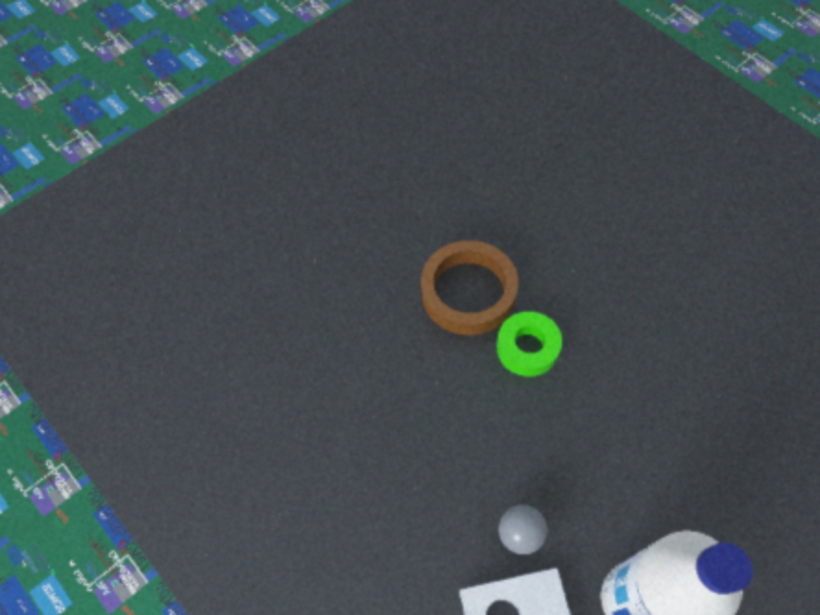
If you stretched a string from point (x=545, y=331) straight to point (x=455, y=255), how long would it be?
approximately 12.9 cm

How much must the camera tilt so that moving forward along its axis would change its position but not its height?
approximately 61 deg

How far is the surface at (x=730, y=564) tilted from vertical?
approximately 90 deg

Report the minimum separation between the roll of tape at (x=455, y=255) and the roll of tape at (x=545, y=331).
approximately 0.7 cm

